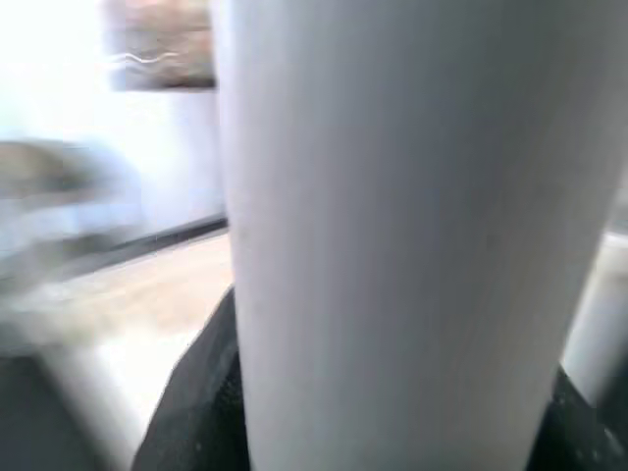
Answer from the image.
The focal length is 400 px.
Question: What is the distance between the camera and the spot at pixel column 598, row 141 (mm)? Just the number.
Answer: 45

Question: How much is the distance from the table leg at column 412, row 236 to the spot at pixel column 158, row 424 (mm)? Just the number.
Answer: 45

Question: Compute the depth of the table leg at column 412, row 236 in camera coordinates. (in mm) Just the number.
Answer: 46

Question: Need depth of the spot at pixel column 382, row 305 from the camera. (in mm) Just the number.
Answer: 50

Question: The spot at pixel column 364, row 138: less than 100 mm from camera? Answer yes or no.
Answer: yes

